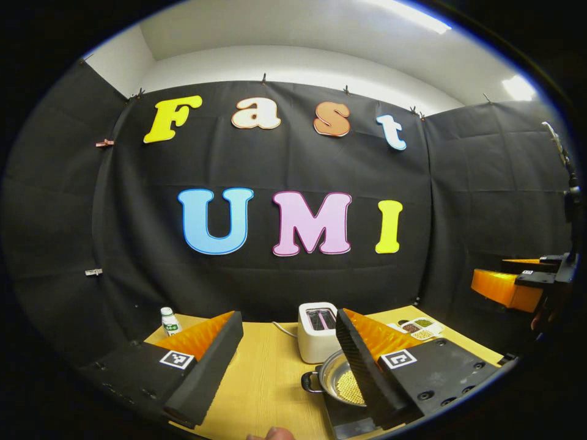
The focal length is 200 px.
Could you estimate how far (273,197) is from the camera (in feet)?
2.766

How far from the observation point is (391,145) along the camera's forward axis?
0.938m

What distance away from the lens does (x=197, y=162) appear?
77.9 centimetres

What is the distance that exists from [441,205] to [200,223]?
127.6cm

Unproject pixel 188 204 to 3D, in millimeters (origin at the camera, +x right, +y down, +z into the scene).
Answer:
(-457, -79, 772)

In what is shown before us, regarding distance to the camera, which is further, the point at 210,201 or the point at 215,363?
the point at 210,201

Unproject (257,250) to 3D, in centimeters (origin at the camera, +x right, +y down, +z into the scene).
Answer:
(-15.5, 14.8, 83.8)

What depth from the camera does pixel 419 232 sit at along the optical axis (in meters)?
0.966

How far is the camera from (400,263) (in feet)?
3.118

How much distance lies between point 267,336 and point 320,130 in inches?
41.86

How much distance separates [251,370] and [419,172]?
4.376ft

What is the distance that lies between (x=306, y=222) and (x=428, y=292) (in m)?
0.908

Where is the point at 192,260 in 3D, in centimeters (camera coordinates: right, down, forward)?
(-44.8, 20.2, 77.9)

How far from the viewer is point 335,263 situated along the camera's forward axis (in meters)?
0.896

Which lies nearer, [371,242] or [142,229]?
[142,229]

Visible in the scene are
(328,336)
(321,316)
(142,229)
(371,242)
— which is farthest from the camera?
(371,242)

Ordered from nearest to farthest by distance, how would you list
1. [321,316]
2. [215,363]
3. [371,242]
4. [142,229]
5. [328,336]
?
1. [215,363]
2. [328,336]
3. [321,316]
4. [142,229]
5. [371,242]

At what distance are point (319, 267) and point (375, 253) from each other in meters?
0.303

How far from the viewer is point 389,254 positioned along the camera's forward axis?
938 mm

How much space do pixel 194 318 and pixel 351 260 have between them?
31.78 inches

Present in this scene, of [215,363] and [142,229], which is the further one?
[142,229]

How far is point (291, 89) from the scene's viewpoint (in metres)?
0.833

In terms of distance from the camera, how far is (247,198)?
824 mm
